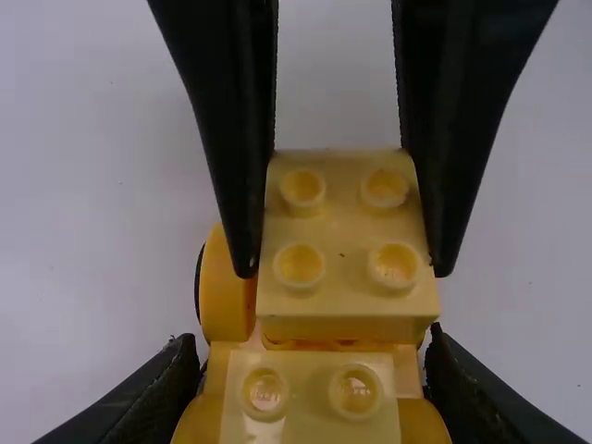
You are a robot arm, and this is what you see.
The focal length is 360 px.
Gripper-to-yellow four-stud block at (345, 240) alignment offset, please. Answer in centimetres. Return JSON. Use signs: + is left and down.
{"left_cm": -0.7, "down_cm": -4.0}

